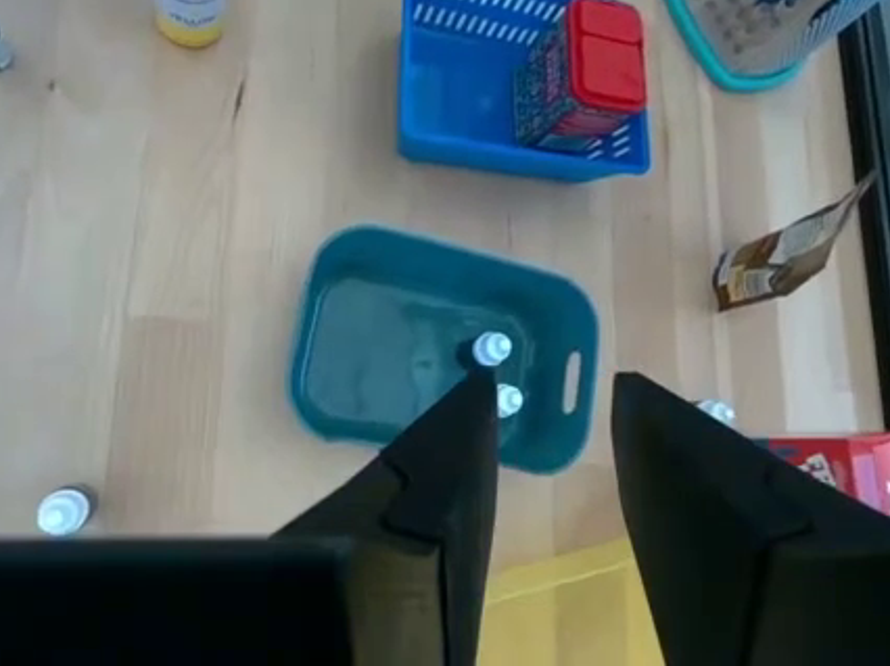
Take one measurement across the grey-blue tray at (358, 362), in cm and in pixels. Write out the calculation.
True size ≈ 15.8 cm
Edges: (299, 324), (594, 373)
Size in the image = sqrt((594 - 299)^2 + (373 - 324)^2) = 299 px
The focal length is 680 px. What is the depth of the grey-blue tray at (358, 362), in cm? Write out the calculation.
Distance from the camera = focal length * true size / size in the image = 680 * 15.8 / 299 = 35.9 cm
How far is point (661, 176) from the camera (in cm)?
48.3
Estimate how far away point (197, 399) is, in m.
0.338
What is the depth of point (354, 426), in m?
0.354
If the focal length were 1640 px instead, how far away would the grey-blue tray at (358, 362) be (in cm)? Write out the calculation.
Distance from the camera = focal length * true size / size in the image = 1640 * 15.8 / 299 = 86.7 cm
